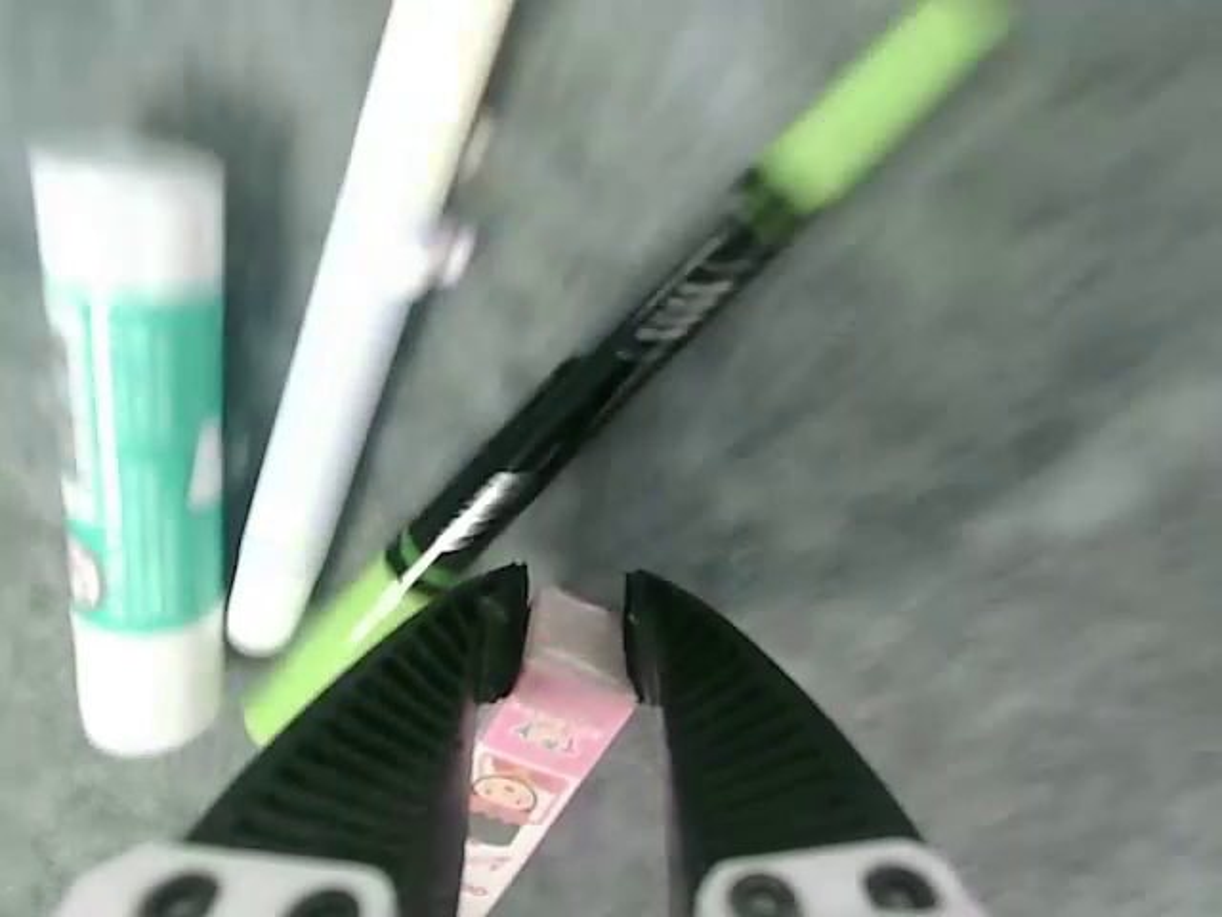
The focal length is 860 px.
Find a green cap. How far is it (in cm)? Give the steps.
Position in the image: (930, 48)
Opposite edges: (856, 62), (916, 124)
Span in the image = sqrt((916 - 856)^2 + (124 - 62)^2) = 86 px
True span: about 1.1 cm
Depth = focal length * true span / span in the image = 860 * 1.1 / 86 = 11.0 cm
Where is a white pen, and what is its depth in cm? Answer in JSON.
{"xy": [392, 247], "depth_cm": 11.1}
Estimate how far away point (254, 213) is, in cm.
11.7
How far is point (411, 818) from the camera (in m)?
0.09
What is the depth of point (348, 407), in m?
0.12
